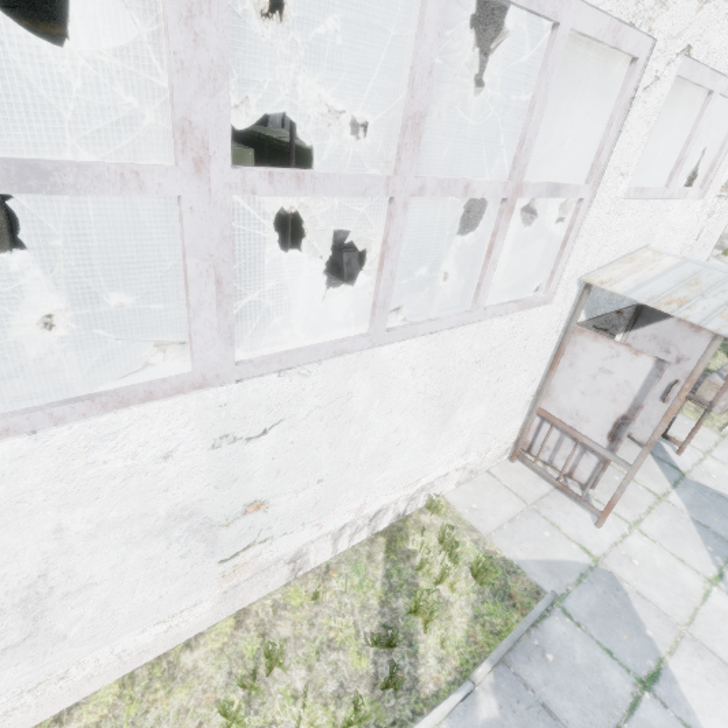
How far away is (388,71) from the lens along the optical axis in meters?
13.0

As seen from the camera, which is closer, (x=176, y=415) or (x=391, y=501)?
(x=176, y=415)

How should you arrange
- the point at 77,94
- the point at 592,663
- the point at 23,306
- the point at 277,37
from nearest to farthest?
the point at 592,663, the point at 23,306, the point at 77,94, the point at 277,37

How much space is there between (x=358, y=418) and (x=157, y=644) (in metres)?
2.62

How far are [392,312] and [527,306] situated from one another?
6.10 metres

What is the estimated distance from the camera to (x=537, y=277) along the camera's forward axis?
10.6 metres

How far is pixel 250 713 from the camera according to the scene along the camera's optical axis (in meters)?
3.54

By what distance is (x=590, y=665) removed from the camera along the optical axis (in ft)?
14.0

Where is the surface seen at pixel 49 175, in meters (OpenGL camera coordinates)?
(-1.31, 0.78, -1.85)

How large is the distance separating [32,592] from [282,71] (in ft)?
27.8

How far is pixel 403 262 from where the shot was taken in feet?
46.4

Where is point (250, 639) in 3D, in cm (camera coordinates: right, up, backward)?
(-107, -260, -403)

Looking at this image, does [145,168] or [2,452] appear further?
[2,452]

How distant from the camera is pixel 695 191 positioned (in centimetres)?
628

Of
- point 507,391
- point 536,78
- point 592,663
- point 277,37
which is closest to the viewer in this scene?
point 536,78

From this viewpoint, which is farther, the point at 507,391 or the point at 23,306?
the point at 23,306

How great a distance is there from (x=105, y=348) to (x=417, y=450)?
598cm

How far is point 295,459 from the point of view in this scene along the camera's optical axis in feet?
12.0

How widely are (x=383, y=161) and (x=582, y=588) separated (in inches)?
428

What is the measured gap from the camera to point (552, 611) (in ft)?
15.4

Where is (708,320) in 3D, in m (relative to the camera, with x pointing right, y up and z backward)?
(3.47, 0.43, -4.42)

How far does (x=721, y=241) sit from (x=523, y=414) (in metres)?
27.7

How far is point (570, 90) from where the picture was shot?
9.25 m
